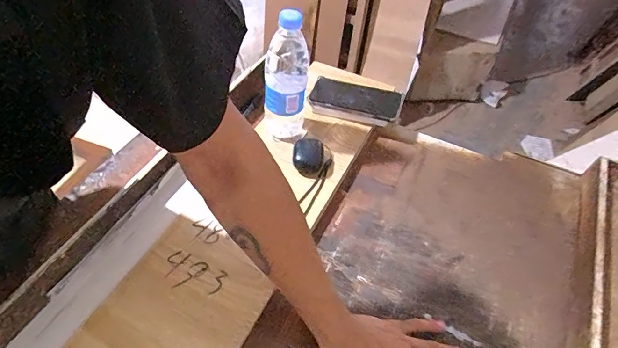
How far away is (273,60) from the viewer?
546 mm

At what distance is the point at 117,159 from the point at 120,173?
0.099 ft

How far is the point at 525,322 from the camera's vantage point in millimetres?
464

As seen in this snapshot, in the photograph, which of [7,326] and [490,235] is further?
[490,235]

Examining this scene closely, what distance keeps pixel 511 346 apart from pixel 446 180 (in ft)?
0.835

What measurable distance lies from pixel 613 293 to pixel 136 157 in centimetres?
71.9

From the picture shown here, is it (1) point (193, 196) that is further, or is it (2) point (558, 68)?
(2) point (558, 68)

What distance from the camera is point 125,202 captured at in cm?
53.4

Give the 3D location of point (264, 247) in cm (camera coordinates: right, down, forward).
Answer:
(-4.2, 6.9, 34.5)

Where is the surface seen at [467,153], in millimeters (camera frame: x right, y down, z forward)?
(275, -35, 643)

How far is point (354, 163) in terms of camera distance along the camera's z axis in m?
0.635

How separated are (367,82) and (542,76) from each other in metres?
1.416

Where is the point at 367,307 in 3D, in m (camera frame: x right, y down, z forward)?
(0.076, 0.174, 0.481)

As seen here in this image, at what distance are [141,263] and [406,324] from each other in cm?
35.5

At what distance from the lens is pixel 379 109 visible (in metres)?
0.652

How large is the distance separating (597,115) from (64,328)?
6.381 feet

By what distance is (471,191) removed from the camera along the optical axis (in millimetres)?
597

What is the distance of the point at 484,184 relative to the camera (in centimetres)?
60.2

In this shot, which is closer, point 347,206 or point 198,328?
point 198,328

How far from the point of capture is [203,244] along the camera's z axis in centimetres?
51.3

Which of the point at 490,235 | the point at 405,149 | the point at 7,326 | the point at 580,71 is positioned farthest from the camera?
the point at 580,71

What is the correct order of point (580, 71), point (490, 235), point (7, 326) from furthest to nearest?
1. point (580, 71)
2. point (490, 235)
3. point (7, 326)

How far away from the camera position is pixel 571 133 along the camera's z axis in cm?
161.5
